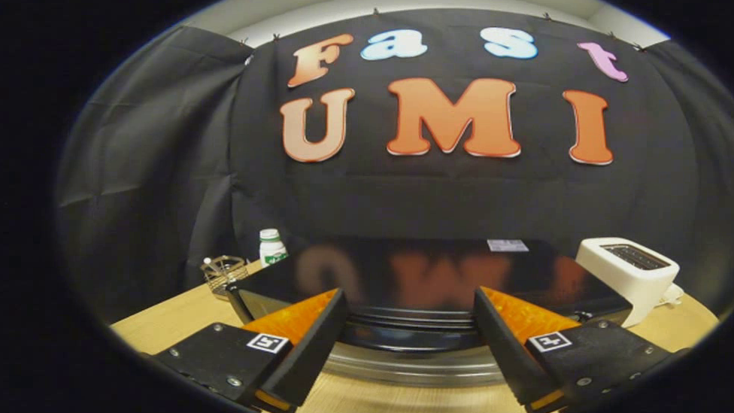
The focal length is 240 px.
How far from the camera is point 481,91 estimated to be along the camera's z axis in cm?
52.2

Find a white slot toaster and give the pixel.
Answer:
[629,274]

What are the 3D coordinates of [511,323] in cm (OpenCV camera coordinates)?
(6.7, 6.6, 8.8)

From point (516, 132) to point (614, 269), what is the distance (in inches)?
18.08

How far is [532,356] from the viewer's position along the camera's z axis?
0.057 metres

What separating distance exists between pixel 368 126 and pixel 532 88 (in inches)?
19.47

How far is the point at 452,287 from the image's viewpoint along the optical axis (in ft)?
0.647

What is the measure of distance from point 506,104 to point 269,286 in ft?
2.210

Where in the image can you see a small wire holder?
[223, 274]

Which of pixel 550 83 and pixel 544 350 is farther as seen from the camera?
pixel 550 83

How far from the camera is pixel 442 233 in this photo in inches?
24.53

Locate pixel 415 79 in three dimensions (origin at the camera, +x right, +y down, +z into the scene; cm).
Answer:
(11.8, -40.8, 57.9)

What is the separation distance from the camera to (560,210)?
493 mm

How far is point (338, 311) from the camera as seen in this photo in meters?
0.139

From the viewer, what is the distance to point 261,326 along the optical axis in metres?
0.100

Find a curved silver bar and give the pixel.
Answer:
(406, 368)

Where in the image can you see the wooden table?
(165, 322)

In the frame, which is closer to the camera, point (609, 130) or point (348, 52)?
point (609, 130)

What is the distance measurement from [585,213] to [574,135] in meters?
0.257

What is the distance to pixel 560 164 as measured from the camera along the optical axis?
0.481m

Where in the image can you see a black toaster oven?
[414, 274]

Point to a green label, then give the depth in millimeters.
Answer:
(271, 246), 485 millimeters

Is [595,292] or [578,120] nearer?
[595,292]
